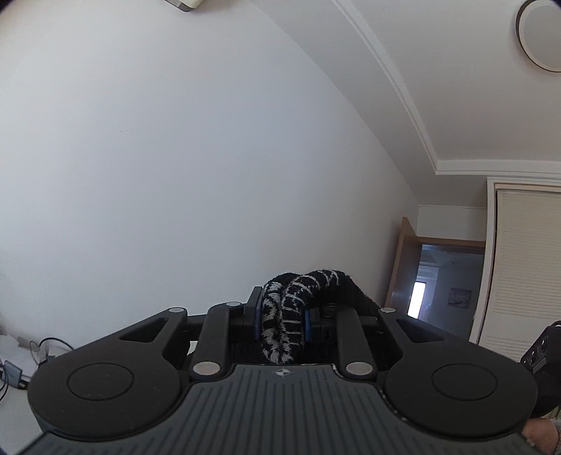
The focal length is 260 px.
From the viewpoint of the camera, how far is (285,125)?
111.2 centimetres

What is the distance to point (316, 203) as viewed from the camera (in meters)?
1.298

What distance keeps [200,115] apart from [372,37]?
0.927 m

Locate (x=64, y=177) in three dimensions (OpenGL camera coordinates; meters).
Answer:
(-0.640, 0.154, -0.555)

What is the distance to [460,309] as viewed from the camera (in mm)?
2647

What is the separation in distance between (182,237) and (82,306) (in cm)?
42.6

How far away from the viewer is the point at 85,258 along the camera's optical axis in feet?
2.018

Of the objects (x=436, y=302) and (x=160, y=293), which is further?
(x=436, y=302)

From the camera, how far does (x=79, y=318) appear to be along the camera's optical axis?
59.5 cm

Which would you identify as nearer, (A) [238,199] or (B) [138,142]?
(B) [138,142]

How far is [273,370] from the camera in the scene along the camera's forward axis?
0.061m

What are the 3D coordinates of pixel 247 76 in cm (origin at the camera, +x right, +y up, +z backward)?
(-14.5, 64.1, -94.6)

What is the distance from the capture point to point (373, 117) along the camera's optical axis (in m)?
1.485

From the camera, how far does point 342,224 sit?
1.467m

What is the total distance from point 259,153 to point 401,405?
1060mm

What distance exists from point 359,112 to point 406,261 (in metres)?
1.279

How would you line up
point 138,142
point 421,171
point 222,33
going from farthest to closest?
point 421,171
point 222,33
point 138,142

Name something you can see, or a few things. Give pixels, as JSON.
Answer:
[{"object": "doorway", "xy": [442, 279]}, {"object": "black-and-white patterned knit garment", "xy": [297, 297]}]
